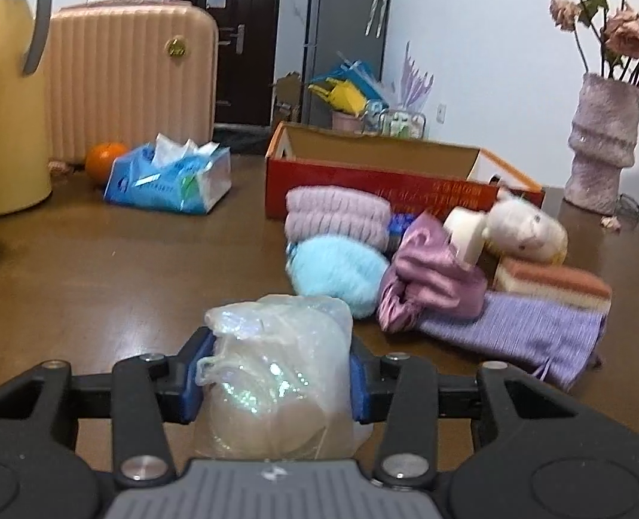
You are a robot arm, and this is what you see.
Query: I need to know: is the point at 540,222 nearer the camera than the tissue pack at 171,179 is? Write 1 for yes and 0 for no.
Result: 1
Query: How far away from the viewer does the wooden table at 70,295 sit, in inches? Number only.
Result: 12.2
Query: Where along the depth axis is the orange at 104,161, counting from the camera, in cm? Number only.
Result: 50.9
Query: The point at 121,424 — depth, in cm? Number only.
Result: 7.0
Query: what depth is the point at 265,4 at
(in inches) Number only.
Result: 165.0
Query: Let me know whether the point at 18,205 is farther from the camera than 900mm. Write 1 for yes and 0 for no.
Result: 0
